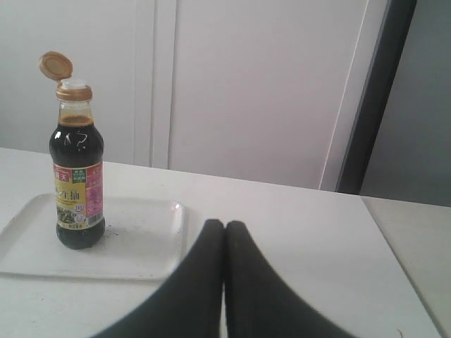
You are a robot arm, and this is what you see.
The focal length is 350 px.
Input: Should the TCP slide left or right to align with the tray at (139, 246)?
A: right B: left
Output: B
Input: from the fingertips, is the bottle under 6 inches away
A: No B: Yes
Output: A
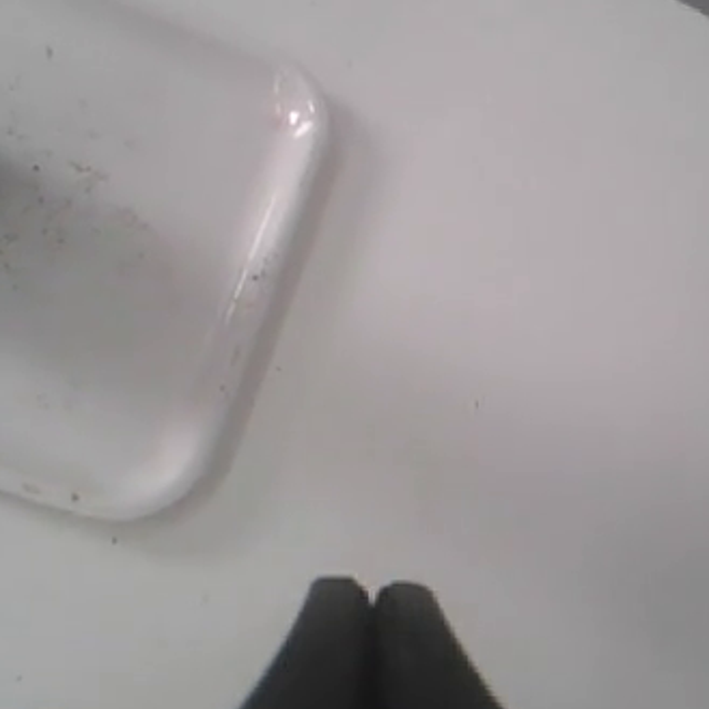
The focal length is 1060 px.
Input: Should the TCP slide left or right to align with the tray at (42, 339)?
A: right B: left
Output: B
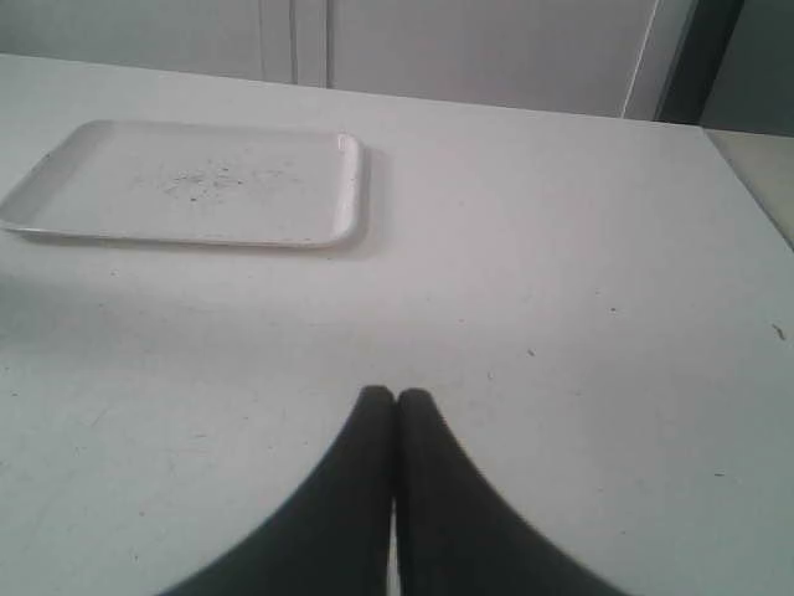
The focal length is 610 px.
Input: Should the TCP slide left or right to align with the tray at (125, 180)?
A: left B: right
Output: A
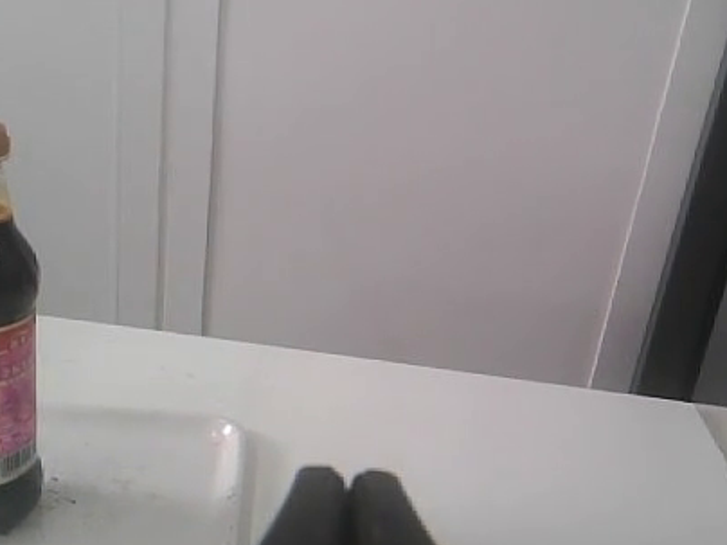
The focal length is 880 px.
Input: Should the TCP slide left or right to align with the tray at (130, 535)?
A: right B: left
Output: B
